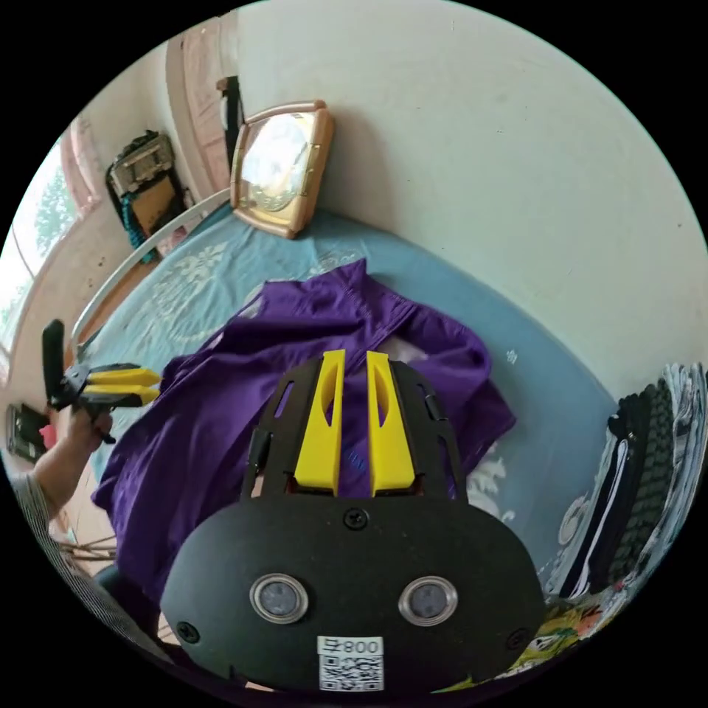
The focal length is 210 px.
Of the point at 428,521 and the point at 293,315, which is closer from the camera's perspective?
the point at 428,521

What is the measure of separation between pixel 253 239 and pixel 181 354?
1.321ft

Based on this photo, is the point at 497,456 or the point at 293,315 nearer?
the point at 497,456

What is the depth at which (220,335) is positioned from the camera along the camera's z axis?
368 mm

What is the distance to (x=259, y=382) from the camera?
0.319 meters

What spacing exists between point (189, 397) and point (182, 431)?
0.207 ft

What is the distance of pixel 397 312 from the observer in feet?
1.195

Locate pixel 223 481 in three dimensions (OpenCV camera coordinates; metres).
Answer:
(-0.205, 0.185, 0.244)

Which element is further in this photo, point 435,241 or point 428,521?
point 435,241

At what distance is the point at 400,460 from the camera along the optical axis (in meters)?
0.066

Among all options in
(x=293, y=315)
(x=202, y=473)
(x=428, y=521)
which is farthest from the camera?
(x=293, y=315)

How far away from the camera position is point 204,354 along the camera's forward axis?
335 mm

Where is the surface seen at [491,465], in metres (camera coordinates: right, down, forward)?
(0.219, 0.173, 0.271)

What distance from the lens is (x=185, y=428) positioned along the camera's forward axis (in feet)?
0.893

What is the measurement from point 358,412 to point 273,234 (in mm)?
576

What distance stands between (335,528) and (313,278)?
0.424m

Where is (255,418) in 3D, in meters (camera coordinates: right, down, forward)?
(-0.154, 0.088, 0.284)

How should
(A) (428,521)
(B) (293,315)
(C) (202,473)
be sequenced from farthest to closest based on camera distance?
(B) (293,315), (C) (202,473), (A) (428,521)

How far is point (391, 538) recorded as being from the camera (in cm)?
4.0

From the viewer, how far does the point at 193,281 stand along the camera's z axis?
0.465 metres

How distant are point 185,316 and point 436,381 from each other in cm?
57.5

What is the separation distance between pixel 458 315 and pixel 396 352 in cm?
16.8

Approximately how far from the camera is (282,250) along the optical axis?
0.497 meters
